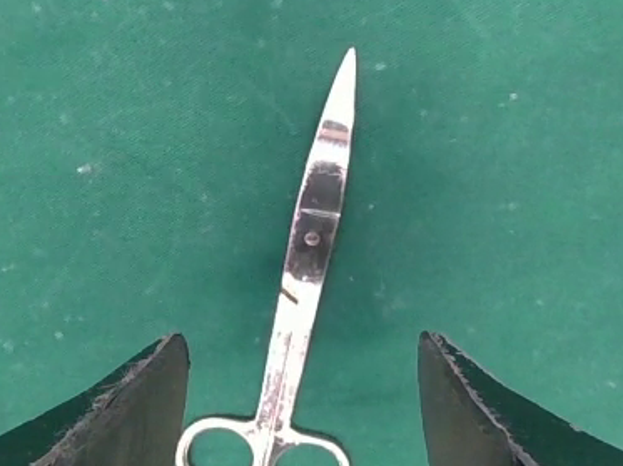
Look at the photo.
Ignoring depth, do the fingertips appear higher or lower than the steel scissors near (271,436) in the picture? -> Higher.
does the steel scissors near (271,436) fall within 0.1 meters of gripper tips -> Yes.
